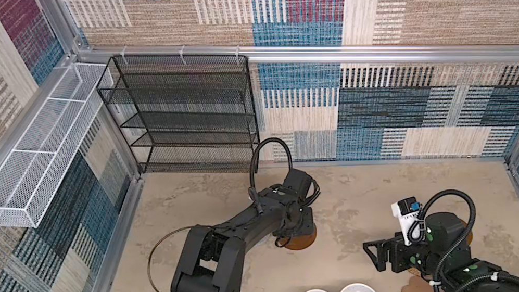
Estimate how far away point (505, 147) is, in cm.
123.4
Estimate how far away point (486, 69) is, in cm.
103.1
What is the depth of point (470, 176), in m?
1.21
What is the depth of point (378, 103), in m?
1.11
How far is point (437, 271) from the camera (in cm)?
68.7
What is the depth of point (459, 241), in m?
0.69
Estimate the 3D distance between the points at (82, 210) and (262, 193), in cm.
51.8
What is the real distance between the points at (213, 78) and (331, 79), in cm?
31.1
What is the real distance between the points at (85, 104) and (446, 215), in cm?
76.1
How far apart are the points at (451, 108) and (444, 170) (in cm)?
19.2
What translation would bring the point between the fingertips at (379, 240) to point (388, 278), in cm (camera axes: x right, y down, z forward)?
3.5, 10.1, 8.1
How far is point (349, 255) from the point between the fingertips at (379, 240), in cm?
15.3
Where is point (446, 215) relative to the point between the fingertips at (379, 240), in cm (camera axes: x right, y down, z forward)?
9.3, -6.3, -17.1
